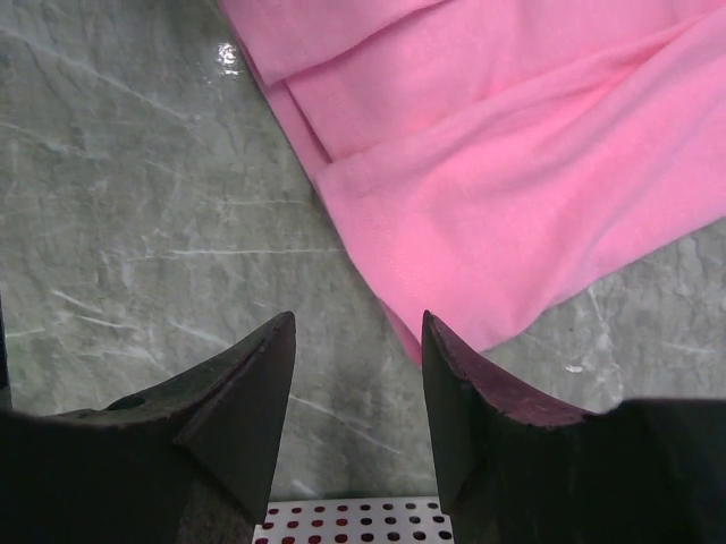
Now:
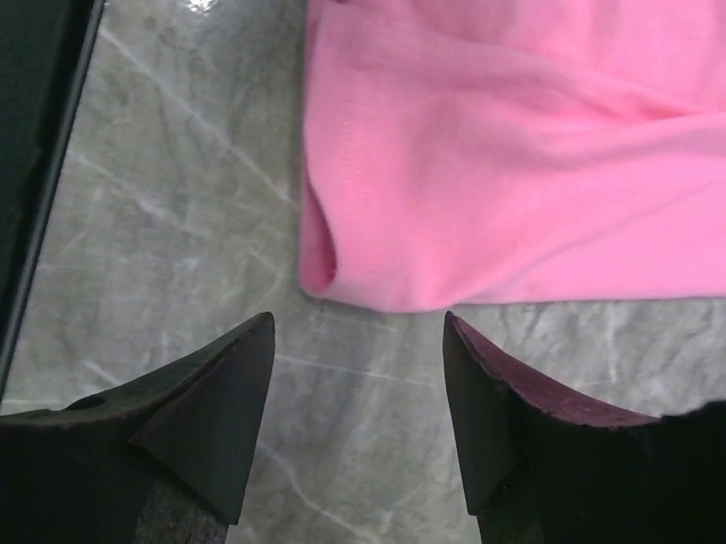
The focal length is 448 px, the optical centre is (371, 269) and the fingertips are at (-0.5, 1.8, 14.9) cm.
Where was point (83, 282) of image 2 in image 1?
[28, 223]
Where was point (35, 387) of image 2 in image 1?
[23, 319]
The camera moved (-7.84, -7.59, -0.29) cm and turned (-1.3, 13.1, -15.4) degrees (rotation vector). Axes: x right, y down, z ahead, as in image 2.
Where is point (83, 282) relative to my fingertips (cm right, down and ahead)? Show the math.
Same point in image 1: (28, 223)
Lens distortion: small
Without the rotation = (28, 223) rotated by (1.3, -13.1, 15.4) degrees = (-139, 73)
Parallax in x = -139 − 83 = -222 px
Pixels from centre = -139 − 371 = -510 px
Depth = (focal length × move right − pixels from centre × move ahead) / parallax = (448 × (-7.84) − (-510) × (-0.29)) / (-222) = (-3512.32 − 147.9) / (-222) = -3660.22 / (-222) = 16.5 cm
Right of the camera ≈ -10.8 cm
Down from the camera ≈ 0.5 cm
From the fingertips = (right, down, depth) − fingertips = (-10.8, 0.5, 16.5) − (-0.5, 1.8, 14.9) = (-10.3, -1.3, 1.6) cm
Would the fingertips close on that exact spot? no
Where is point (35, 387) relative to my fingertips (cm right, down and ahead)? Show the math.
Same point in image 1: (23, 319)
Lens distortion: small
Without the rotation = (23, 319) rotated by (1.3, -13.1, 15.4) degrees = (-180, 186)
Parallax in x = -180 − 35 = -215 px
Pixels from centre = -180 − 371 = -551 px
Depth = (focal length × move right − pixels from centre × move ahead) / parallax = (448 × (-7.84) − (-551) × (-0.29)) / (-215) = (-3512.32 − 159.79) / (-215) = -3672.11 / (-215) = 17.1 cm
Right of the camera ≈ -13.0 cm
Down from the camera ≈ 4.6 cm
From the fingertips = (right, down, depth) − fingertips = (-13.0, 4.6, 17.1) − (-0.5, 1.8, 14.9) = (-12.5, 2.8, 2.2) cm
Would the fingertips close on that exact spot? no
